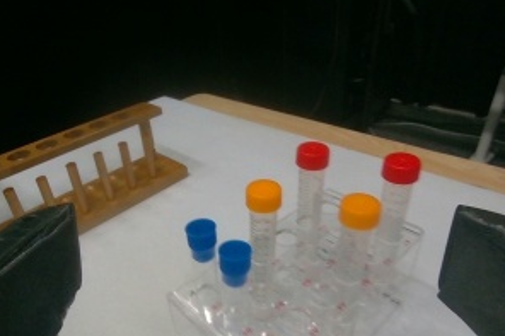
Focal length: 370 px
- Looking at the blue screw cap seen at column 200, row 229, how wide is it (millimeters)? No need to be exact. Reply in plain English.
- It measures about 14 mm.
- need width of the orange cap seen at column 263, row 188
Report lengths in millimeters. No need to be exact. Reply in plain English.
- I'd estimate 19 mm.
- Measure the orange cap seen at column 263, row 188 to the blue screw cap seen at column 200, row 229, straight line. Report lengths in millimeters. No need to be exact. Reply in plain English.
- They're about 45 mm apart.
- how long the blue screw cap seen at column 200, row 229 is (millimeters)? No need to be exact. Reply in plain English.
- I'd put the blue screw cap seen at column 200, row 229 at 22 mm.
